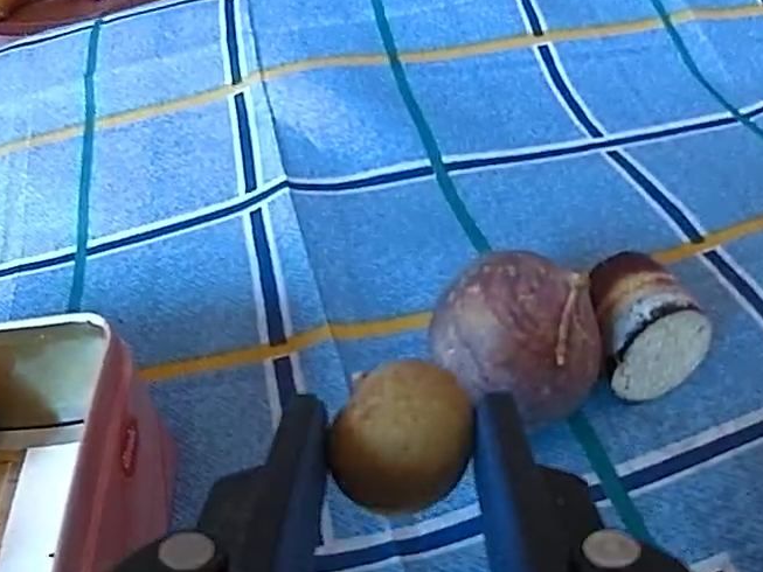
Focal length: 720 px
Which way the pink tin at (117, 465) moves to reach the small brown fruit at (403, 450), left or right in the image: right.
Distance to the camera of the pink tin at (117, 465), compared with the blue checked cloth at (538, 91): closer.
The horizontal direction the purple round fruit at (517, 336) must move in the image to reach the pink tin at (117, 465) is left.
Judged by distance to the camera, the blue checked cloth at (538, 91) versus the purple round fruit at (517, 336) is farther.
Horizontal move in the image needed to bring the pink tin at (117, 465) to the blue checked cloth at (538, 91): right.
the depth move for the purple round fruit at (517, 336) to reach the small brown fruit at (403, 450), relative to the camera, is closer
